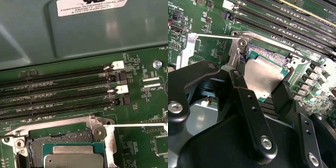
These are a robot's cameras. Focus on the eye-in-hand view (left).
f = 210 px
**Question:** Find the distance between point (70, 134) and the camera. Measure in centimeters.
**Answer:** 19.1

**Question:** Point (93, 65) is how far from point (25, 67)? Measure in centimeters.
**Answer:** 6.3

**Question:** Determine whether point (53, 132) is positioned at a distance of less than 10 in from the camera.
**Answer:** Yes.

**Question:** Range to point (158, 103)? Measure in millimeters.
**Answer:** 203

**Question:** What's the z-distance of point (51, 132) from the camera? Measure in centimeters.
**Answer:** 19.1

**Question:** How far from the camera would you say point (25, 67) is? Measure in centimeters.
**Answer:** 19.4

